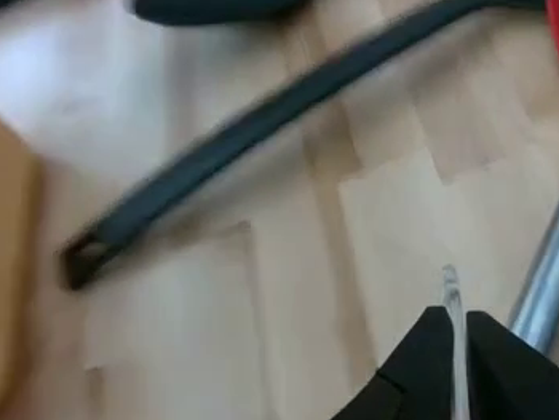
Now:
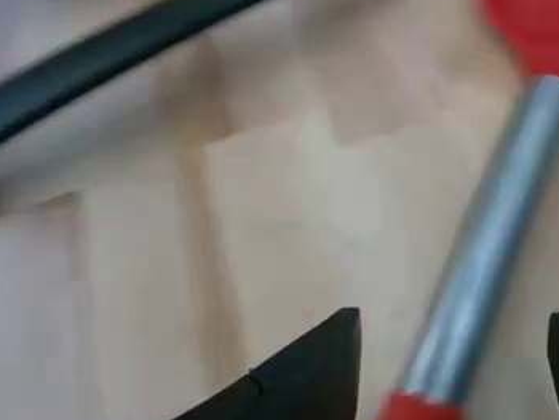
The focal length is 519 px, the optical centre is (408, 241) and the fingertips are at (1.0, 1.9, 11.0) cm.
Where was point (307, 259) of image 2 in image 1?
[419, 271]
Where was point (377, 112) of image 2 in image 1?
[473, 149]
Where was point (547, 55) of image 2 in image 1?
out of view
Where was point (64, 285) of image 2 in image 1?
[243, 293]
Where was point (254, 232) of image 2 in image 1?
[379, 250]
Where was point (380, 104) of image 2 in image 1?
[475, 142]
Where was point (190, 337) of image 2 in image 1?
[335, 333]
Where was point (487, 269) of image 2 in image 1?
[558, 282]
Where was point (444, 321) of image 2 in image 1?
[523, 323]
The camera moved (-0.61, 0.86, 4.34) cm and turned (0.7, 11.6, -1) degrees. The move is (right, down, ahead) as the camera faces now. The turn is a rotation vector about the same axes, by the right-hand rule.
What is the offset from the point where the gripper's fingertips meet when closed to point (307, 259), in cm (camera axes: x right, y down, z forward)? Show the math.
In image 1: (419, 271)
Lens distortion: small
Without the rotation = (419, 271) rotated by (-0.7, -11.6, 1) degrees = (312, 277)
Parallax in y = 277 − 259 = 18 px
Pixels from centre = 277 − 241 = 36 px
Depth = (focal length × move down − pixels from centre × move ahead) ÷ parallax = (519 × 0.86 − 36 × 4.34) ÷ 18 = (446.34 − 156.24) ÷ 18 = 290.1 ÷ 18 = 16.1 cm
Right of the camera = (x − centre x) × depth ÷ focal length = (307 − 408) × 16.1 ÷ 519 = -3.1 cm
Down from the camera = (y − centre y) × depth ÷ focal length = (259 − 241) × 16.1 ÷ 519 = 0.6 cm
From the fingertips = (right, down, depth) − fingertips = (-3.1, 0.6, 16.1) − (1.0, 1.9, 11.0) = (-4.1, -1.3, 5.1) cm
Between the fingers? no
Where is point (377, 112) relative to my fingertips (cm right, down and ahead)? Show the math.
In image 1: (473, 149)
Lens distortion: small
Without the rotation = (473, 149) rotated by (-0.7, -11.6, 1) degrees = (369, 156)
Parallax in y = 156 − 112 = 44 px
Pixels from centre = 156 − 241 = -85 px
Depth = (focal length × move down − pixels from centre × move ahead) ÷ parallax = (519 × 0.86 − (-85) × 4.34) ÷ 44 = (446.34 − (-368.9)) ÷ 44 = 815.24 ÷ 44 = 18.5 cm
Right of the camera = (x − centre x) × depth ÷ focal length = (377 − 408) × 18.5 ÷ 519 = -1.1 cm
Down from the camera = (y − centre y) × depth ÷ focal length = (112 − 241) × 18.5 ÷ 519 = -4.6 cm
From the fingertips = (right, down, depth) − fingertips = (-1.1, -4.6, 18.5) − (1.0, 1.9, 11.0) = (-2.1, -6.5, 7.5) cm
Between the fingers? no
